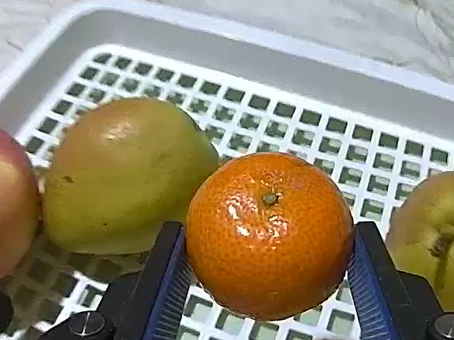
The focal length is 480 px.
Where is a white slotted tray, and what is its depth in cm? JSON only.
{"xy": [382, 127], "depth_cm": 27.0}
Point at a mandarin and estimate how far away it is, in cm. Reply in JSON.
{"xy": [269, 225], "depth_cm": 10.2}
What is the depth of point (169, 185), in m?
0.181
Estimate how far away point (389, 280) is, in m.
0.093
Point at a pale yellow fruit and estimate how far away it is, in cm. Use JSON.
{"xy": [127, 169], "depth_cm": 17.8}
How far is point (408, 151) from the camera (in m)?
0.260
